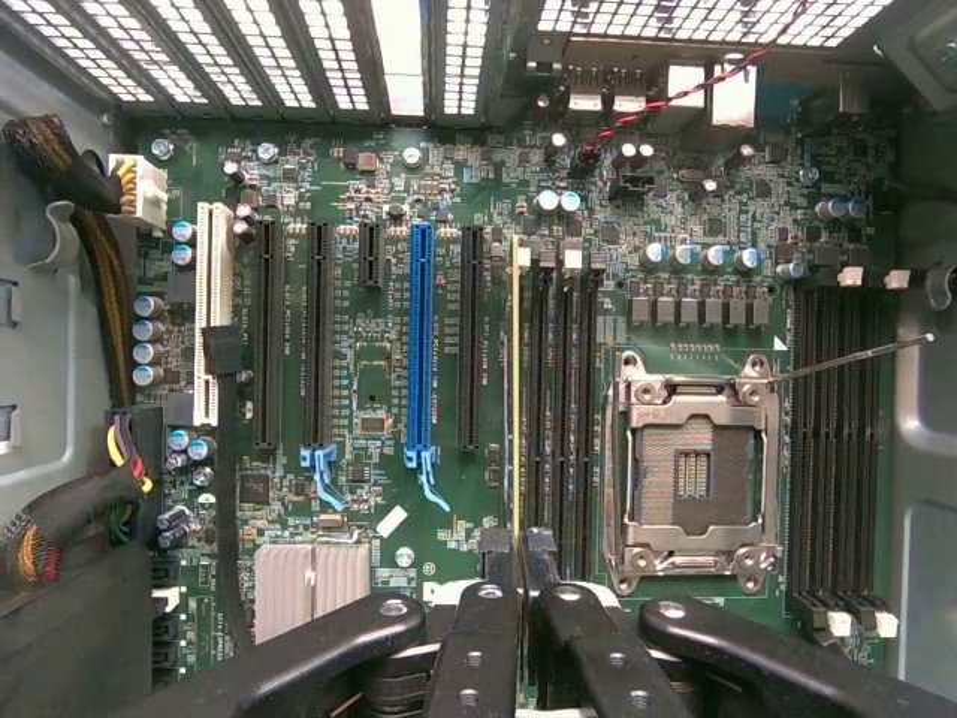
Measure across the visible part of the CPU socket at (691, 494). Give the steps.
Physical span ~ 8.3 cm
Opposite edges: (691, 377), (691, 573)
Span in pixels = 573 - 377 = 196 px
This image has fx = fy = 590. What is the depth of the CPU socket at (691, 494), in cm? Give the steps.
Distance = focal length * physical span / span in pixels = 590 * 8.3 / 196 = 25.0 cm
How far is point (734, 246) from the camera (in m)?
0.252
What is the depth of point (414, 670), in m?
0.094
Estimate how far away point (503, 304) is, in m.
0.245
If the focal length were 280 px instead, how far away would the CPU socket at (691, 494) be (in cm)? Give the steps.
Distance = focal length * physical span / span in pixels = 280 * 8.3 / 196 = 11.9 cm
